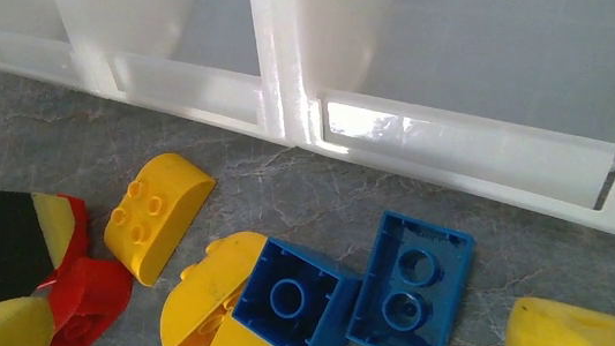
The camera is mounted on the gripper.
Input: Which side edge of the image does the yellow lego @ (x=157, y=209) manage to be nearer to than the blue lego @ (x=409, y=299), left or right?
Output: Left
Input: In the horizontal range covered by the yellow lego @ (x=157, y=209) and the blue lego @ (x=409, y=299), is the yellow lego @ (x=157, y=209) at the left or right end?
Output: Left
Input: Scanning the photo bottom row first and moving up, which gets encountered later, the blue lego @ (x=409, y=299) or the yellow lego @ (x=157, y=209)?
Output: The yellow lego
